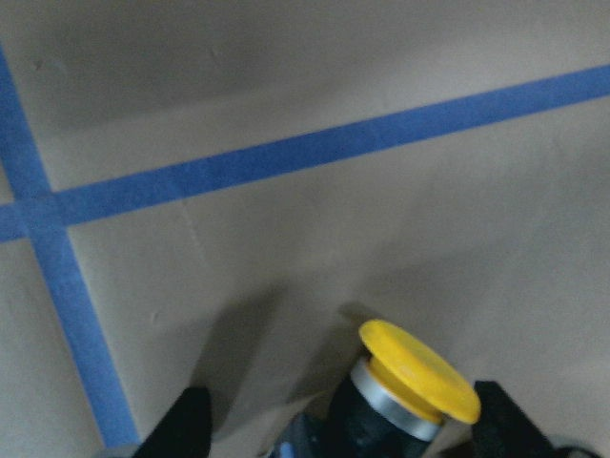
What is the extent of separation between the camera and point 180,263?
0.428ft

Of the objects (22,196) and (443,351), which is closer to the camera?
(22,196)

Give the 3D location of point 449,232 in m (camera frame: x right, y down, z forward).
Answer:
(0.046, 0.001, 0.144)

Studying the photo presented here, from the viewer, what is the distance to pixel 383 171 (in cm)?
13.7

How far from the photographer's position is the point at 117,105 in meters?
0.122

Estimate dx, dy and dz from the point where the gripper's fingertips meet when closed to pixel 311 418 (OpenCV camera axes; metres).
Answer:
(-0.011, 0.001, -0.023)

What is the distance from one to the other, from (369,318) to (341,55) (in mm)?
82

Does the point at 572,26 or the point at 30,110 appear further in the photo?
the point at 572,26

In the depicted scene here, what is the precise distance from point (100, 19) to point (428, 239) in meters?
0.115

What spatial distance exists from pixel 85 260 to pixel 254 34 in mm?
80

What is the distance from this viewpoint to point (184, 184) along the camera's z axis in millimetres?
128

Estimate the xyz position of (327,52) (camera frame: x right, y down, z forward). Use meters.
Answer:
(0.005, -0.052, 0.130)

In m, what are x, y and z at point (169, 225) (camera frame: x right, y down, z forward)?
(-0.041, -0.001, 0.128)

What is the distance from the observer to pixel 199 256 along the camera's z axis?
131mm

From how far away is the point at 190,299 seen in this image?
0.132 metres

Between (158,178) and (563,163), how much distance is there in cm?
13.0

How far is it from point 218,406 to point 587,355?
131mm

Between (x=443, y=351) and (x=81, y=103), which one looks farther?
(x=443, y=351)

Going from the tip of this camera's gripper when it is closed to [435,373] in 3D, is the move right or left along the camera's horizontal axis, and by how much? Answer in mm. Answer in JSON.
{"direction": "right", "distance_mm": 21}

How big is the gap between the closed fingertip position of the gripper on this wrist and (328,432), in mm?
35

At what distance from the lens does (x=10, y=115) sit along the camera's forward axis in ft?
0.386

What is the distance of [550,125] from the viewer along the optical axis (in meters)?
0.145

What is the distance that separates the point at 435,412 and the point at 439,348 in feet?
0.113

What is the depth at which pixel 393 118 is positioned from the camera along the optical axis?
13.5 centimetres
